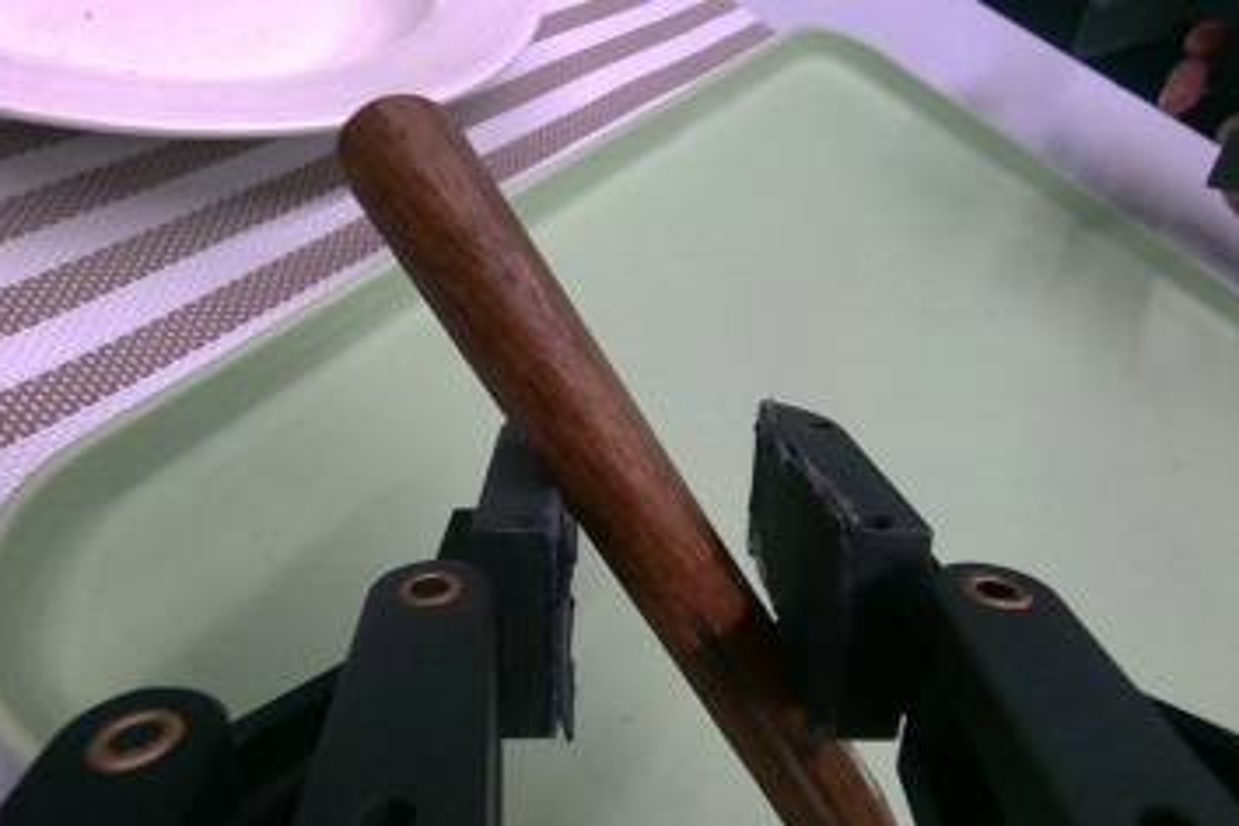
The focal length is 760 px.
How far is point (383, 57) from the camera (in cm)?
19.9
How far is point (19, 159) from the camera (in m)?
0.172
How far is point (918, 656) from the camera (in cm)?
7.3
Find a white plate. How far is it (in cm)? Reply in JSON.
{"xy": [281, 89], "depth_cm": 17.1}
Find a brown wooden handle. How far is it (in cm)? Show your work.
Position in the image: (442, 215)
Edge pixels: (574, 508), (659, 451)
Size in pixels = sqrt((659 - 574)^2 + (508 - 451)^2) = 102 px
Actual size: about 1.1 cm
Distance from the camera = focal length * actual size / size in pixels = 760 * 1.1 / 102 = 8.2 cm
